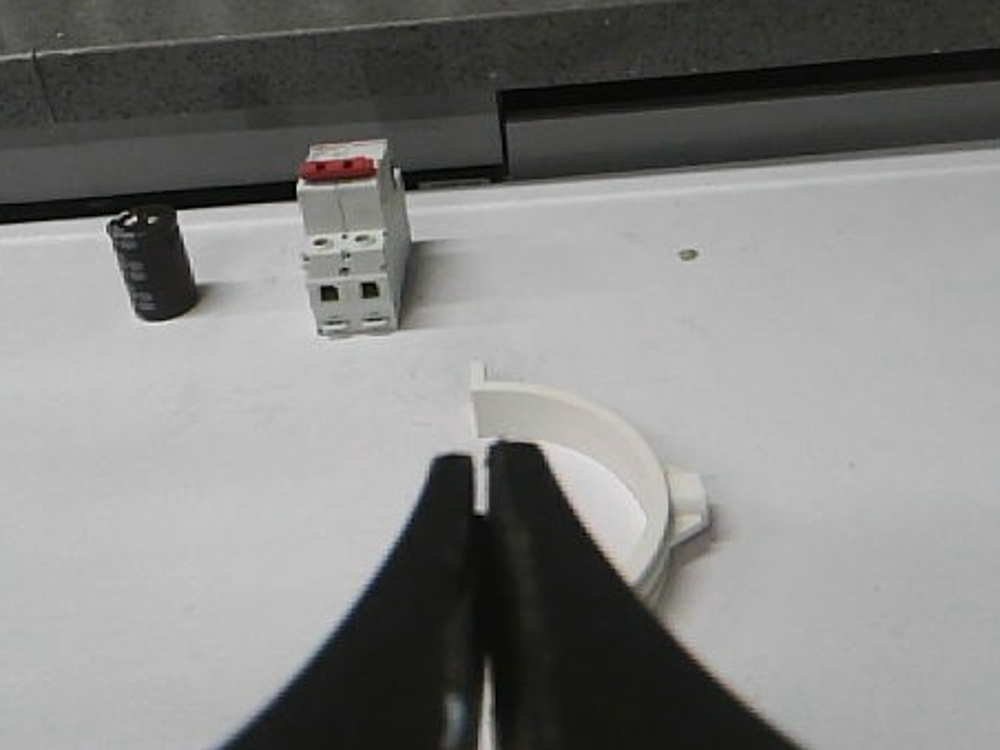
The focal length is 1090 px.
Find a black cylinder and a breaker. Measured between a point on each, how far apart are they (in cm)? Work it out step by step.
Black cylinder: at (147, 240), depth ≈ 48.4 cm
Breaker: at (348, 182), depth ≈ 45.6 cm
Gap across the image ≈ 9.6 cm
Depth gap = 48.4 − 45.6 = 2.8 cm
Distance = √(gap across the image² + depth gap²) = √(9.6² + 2.8²) = 10.0 cm
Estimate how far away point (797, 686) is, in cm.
29.8
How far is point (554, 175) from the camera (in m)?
0.596
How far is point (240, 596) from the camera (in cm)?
34.9
